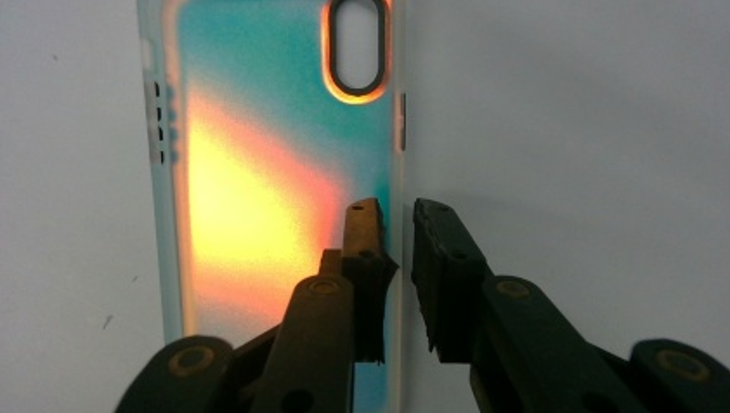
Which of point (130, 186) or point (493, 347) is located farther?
point (130, 186)

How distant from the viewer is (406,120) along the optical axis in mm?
111

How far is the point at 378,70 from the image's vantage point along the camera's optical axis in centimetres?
10.9

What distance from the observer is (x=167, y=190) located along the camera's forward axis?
0.390ft

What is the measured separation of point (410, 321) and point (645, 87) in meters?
0.096

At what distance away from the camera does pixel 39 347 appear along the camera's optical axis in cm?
13.0

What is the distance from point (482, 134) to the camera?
11.0 cm

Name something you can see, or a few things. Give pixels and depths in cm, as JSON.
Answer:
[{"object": "bare table", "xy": [606, 129], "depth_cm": 10.7}, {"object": "case", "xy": [259, 172], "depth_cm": 11.6}]

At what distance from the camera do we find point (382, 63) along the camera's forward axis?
0.109m

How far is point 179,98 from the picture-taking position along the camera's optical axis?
115mm

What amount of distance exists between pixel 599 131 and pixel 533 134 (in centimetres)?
1.8

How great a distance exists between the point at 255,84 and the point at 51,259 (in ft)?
0.300

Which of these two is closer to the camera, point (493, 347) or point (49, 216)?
point (493, 347)

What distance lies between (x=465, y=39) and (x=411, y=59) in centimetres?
1.6

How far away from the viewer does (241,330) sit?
124 mm

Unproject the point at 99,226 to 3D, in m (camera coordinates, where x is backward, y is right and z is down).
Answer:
(-0.122, -0.087, 0.006)

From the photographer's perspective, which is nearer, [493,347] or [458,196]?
[493,347]

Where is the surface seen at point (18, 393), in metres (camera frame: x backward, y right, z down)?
(-0.133, -0.123, 0.066)
